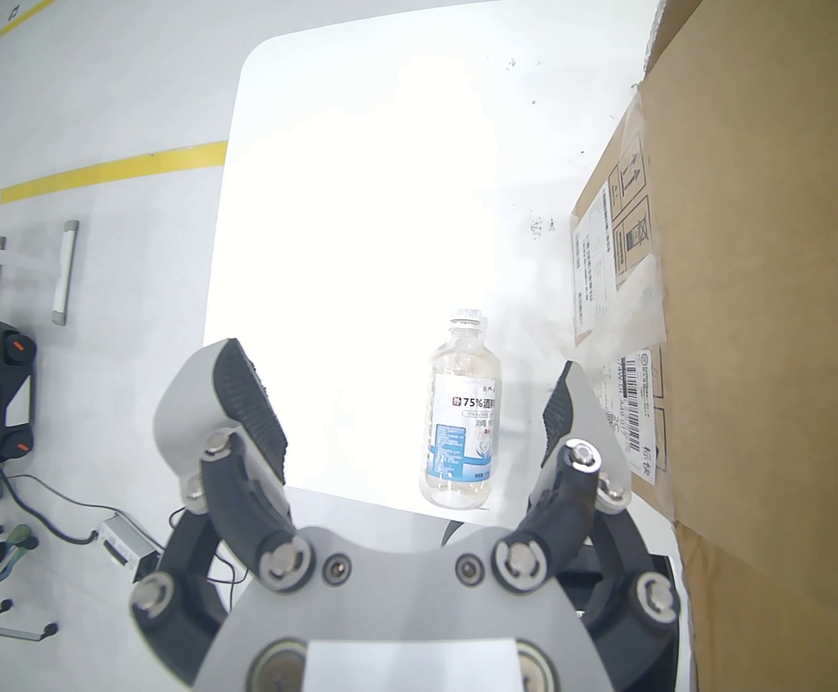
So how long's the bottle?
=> Around 177 mm
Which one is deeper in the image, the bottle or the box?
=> The bottle
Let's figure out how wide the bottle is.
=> Around 63 mm
